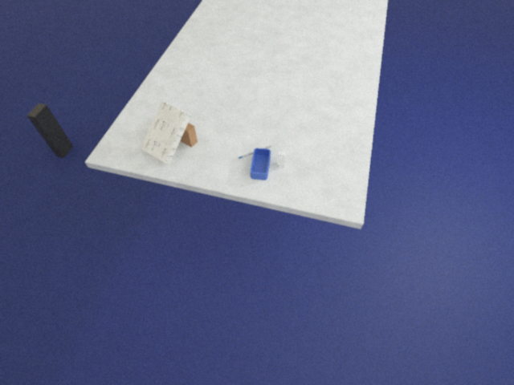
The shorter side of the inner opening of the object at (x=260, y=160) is 4.6 centimeters.
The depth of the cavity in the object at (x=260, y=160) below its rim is 2.7 centimeters.
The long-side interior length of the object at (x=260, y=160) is 9.5 centimeters.
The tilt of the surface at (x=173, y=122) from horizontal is 39°.
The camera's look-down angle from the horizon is 55°.
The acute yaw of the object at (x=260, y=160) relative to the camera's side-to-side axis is 83°.
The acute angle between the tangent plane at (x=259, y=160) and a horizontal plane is 1°.
